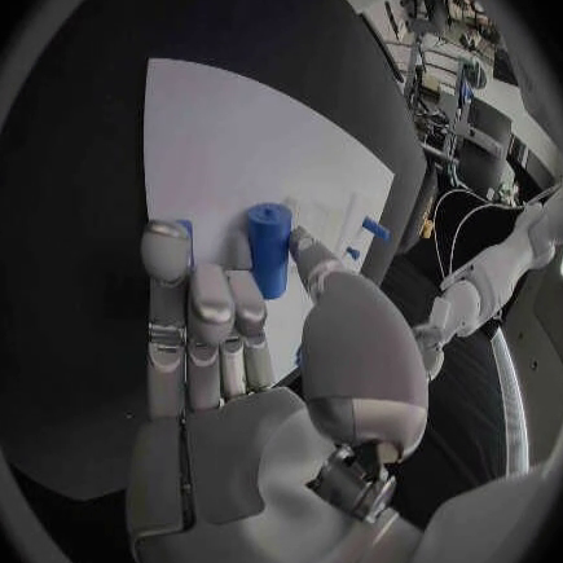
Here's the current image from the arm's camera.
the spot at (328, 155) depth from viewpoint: 6 in
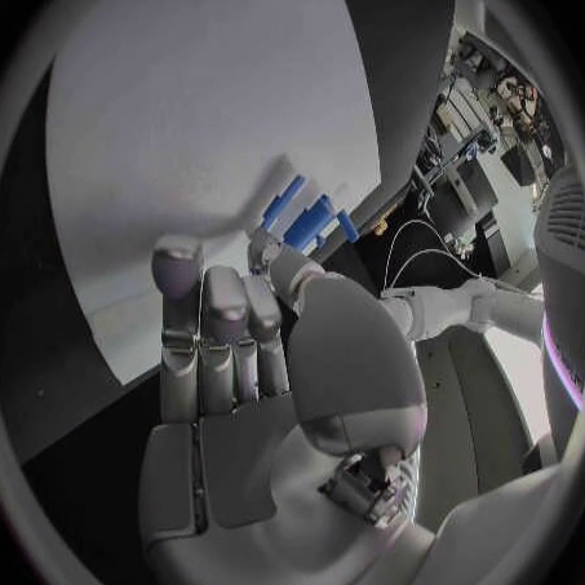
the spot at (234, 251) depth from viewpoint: 6 in
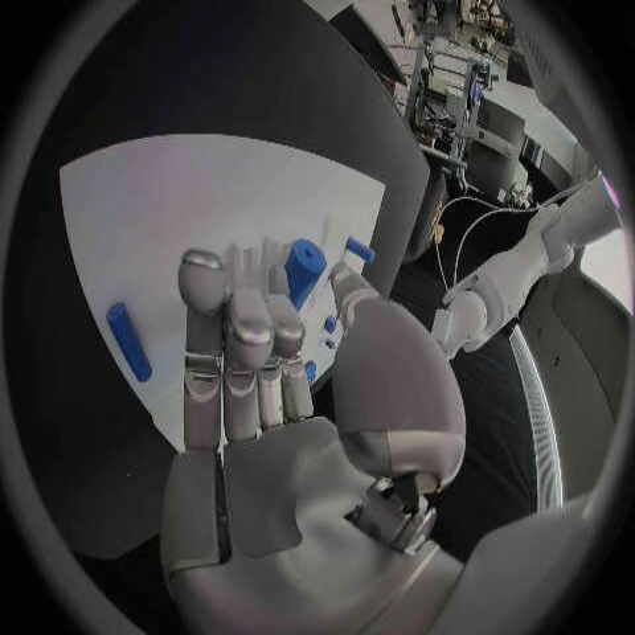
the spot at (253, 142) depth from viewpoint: 4 in
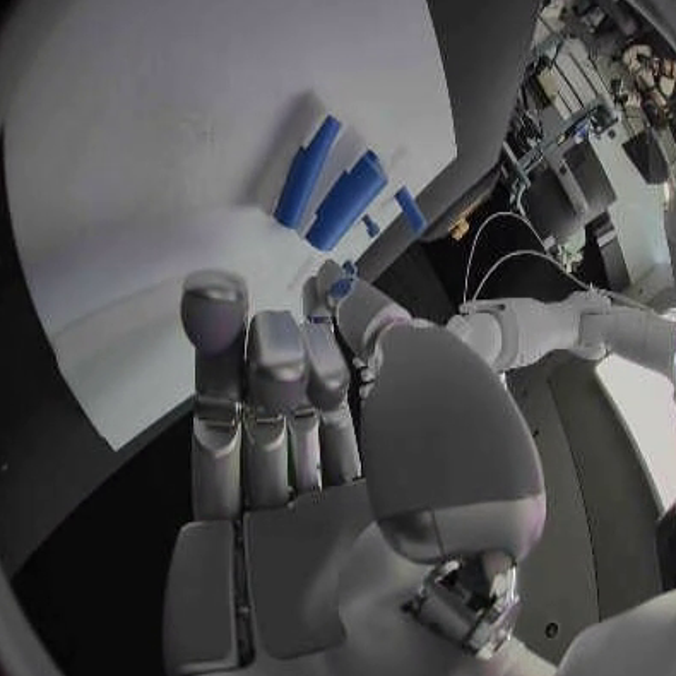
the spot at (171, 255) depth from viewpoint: 4 in
